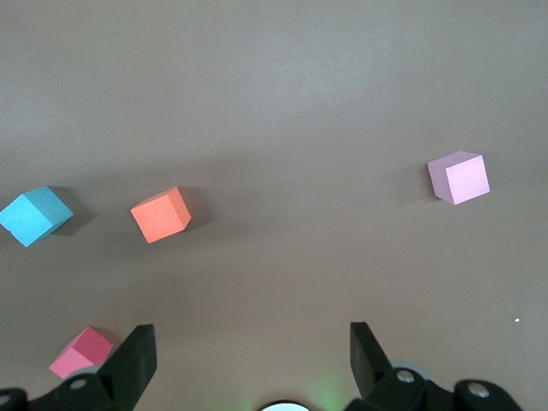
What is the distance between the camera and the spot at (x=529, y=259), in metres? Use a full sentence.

In this image, the depth of the spot at (x=529, y=259) is roughly 0.614 m.

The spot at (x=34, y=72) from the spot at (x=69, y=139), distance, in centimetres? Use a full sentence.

The spot at (x=34, y=72) and the spot at (x=69, y=139) sit about 10.4 cm from each other.

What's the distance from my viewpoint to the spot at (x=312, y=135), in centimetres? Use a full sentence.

The spot at (x=312, y=135) appears at a camera distance of 53.3 cm.

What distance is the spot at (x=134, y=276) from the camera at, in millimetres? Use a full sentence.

In this image, the depth of the spot at (x=134, y=276) is roughly 585 mm.

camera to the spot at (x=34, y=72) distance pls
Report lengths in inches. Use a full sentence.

The depth of the spot at (x=34, y=72) is 19.2 in.

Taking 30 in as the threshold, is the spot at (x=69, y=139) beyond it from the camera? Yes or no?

No

